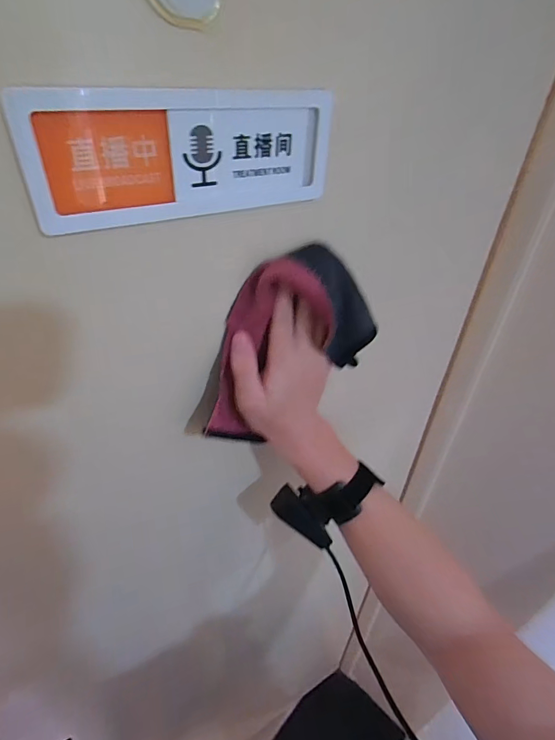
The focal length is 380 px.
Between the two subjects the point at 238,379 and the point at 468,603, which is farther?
the point at 468,603

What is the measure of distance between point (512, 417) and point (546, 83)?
454mm

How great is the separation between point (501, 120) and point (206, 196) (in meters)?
0.369

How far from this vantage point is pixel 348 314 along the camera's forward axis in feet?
1.151

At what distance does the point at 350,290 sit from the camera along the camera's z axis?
1.122 feet

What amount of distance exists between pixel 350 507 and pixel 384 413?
0.345 meters

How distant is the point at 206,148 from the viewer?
231mm

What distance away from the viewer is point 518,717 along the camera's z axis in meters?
0.313

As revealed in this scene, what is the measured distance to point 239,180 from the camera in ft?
0.837

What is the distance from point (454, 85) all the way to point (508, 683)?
0.582 m

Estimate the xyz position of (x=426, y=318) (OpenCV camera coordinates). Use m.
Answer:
(0.222, -0.078, 0.584)

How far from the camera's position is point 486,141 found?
43.3 centimetres

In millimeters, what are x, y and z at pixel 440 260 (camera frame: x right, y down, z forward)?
(224, -152, 534)

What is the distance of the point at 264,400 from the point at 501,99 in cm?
40.8

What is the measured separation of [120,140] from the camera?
0.206 m

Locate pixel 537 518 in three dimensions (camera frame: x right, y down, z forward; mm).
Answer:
(419, 238, 652)

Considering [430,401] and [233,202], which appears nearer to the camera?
[233,202]

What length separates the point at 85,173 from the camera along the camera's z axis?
0.206m

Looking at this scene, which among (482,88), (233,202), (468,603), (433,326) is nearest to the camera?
(233,202)

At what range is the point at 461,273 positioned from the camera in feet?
1.702

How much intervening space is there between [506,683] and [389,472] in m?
0.421

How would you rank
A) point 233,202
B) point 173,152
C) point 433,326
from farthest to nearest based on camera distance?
point 433,326
point 233,202
point 173,152

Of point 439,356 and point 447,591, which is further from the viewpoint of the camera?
point 439,356
